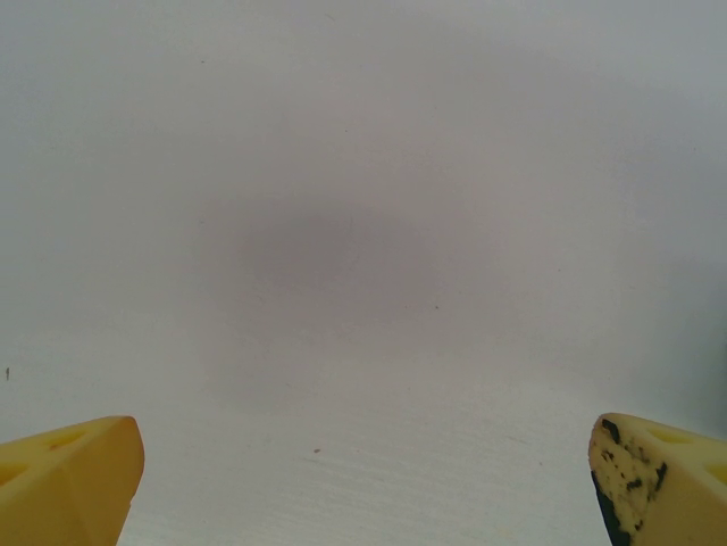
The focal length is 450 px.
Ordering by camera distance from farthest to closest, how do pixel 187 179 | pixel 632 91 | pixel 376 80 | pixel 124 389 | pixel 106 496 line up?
pixel 632 91, pixel 376 80, pixel 187 179, pixel 124 389, pixel 106 496

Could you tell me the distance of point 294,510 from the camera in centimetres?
17.5

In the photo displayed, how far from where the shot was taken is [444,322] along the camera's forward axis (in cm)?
19.9

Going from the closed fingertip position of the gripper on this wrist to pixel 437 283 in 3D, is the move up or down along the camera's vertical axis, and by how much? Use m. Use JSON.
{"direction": "up", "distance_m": 0.030}

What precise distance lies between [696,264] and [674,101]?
92mm

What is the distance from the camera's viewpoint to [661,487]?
74mm

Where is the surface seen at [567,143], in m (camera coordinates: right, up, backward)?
(0.107, 0.066, -0.227)

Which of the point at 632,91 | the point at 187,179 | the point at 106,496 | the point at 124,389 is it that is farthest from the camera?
the point at 632,91

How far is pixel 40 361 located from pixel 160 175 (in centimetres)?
8.8

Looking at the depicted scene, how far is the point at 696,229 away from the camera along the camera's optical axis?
22.9 cm

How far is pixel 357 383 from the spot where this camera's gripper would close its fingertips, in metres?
0.096

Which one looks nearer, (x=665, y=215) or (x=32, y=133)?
(x=32, y=133)

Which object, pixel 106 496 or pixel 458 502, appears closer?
pixel 106 496

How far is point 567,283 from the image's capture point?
8.33 inches

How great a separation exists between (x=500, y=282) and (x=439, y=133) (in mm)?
78

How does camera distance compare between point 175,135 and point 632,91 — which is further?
point 632,91

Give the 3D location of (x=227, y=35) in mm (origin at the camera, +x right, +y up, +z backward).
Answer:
(-63, 113, -210)

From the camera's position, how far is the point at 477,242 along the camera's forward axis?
209 mm

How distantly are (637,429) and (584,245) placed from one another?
0.507 ft

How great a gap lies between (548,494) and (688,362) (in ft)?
0.317

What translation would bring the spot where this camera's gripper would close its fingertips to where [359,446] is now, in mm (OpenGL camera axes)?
(-2, -37, -90)

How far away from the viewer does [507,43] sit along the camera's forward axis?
0.234 m

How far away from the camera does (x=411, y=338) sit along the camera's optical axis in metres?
0.195

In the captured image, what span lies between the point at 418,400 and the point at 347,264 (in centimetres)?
6.6

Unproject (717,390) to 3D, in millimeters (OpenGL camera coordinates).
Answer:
(173, -57, -213)

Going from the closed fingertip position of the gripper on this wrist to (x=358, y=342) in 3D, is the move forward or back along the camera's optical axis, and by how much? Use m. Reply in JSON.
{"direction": "forward", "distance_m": 0.098}

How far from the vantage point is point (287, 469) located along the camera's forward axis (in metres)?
0.177
